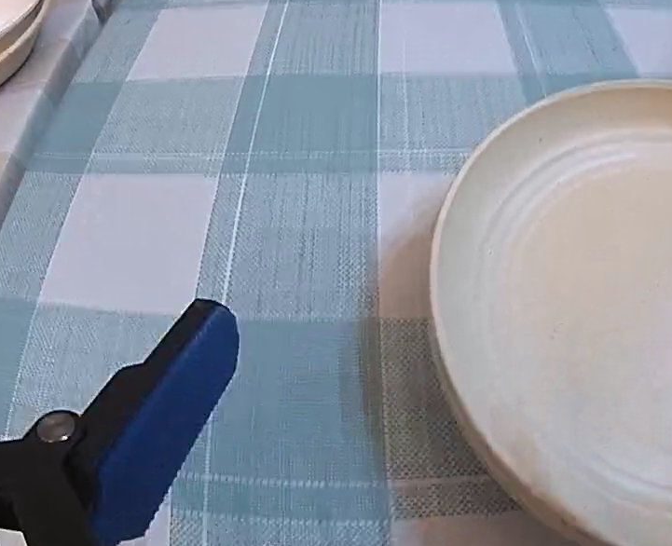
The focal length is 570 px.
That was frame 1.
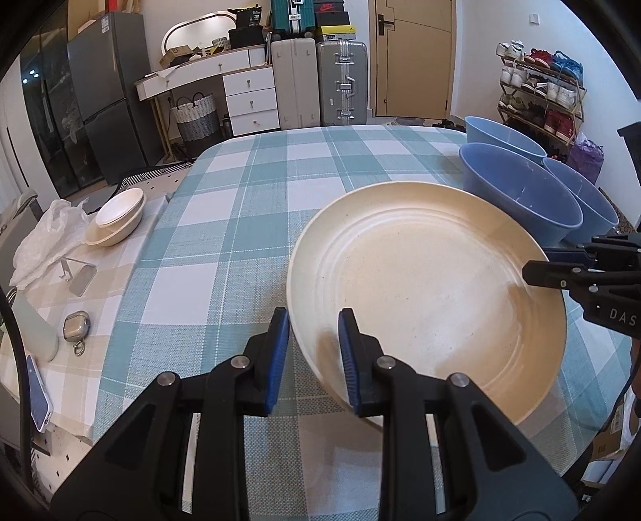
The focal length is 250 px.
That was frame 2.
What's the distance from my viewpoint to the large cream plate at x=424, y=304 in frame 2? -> 183 millimetres
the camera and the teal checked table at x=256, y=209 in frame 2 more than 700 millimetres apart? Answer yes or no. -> No
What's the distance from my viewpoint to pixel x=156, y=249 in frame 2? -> 322 millimetres
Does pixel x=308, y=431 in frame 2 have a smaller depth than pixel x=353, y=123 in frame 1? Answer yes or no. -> Yes
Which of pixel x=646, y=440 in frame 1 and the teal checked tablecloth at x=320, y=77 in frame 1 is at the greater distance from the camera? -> The teal checked tablecloth at x=320, y=77 in frame 1
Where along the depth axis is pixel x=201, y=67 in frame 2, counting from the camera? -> 1460 millimetres
